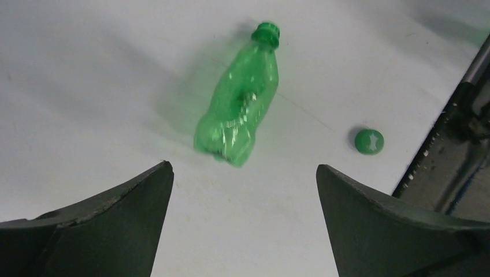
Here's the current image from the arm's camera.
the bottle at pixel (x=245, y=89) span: 15.6 cm
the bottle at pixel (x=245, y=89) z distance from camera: 24.4 cm
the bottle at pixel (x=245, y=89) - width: 5.7 cm
